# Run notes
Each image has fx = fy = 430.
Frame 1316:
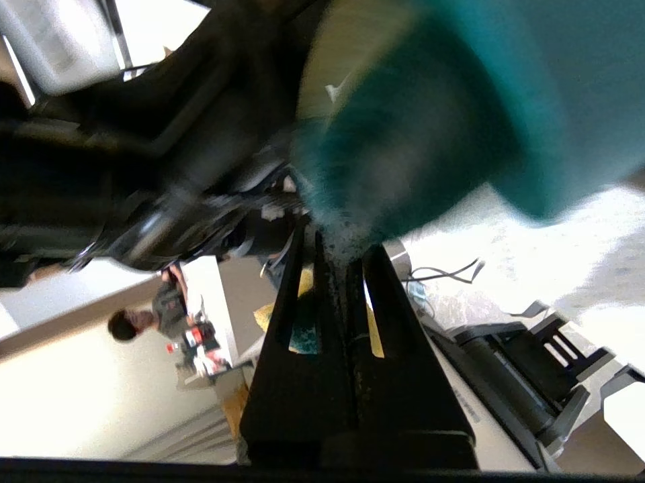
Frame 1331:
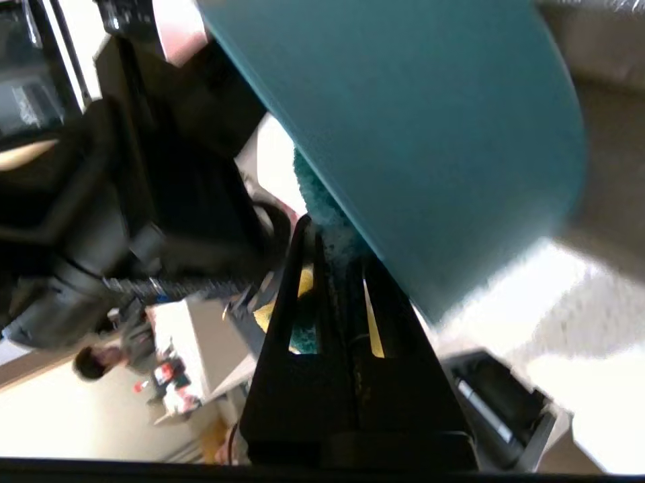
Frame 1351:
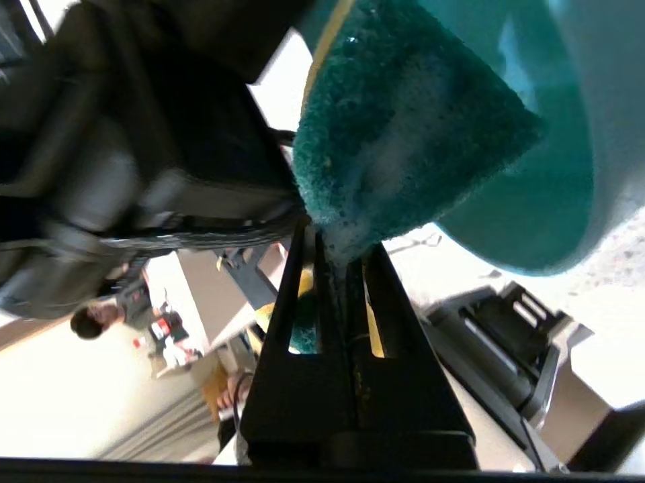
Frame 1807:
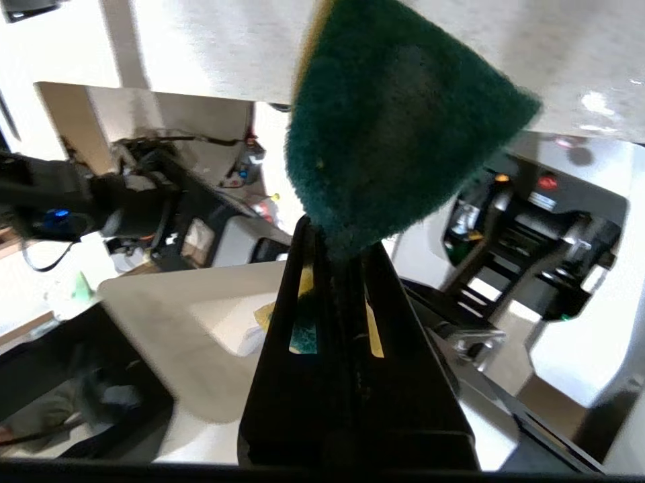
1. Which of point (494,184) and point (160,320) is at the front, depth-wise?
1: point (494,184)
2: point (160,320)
2
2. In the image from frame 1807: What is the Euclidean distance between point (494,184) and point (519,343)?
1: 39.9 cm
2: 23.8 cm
1
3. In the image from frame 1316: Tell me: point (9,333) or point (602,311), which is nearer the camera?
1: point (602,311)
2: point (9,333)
1
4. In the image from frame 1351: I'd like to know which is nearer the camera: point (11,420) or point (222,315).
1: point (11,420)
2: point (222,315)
2
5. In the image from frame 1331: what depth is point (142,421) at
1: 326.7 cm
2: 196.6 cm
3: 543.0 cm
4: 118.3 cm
1
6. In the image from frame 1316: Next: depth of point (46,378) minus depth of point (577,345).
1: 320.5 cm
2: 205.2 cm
2
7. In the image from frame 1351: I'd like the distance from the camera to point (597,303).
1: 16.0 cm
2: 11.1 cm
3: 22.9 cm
3
